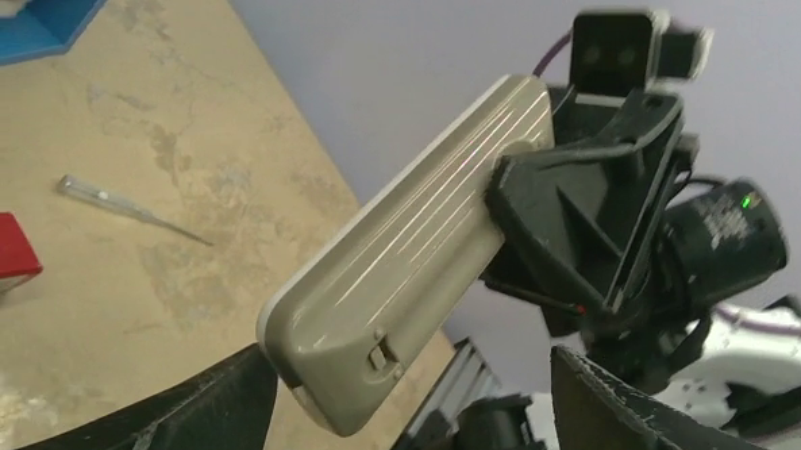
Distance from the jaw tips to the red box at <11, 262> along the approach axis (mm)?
130 millimeters
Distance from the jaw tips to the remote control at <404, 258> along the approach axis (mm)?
13 millimeters
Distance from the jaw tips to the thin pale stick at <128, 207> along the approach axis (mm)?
260 millimeters
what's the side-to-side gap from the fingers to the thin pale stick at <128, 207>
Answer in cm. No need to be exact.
left: 26 centimeters
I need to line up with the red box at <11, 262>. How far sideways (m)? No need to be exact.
left: 0.25 meters
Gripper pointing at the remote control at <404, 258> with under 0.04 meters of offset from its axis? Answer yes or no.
yes
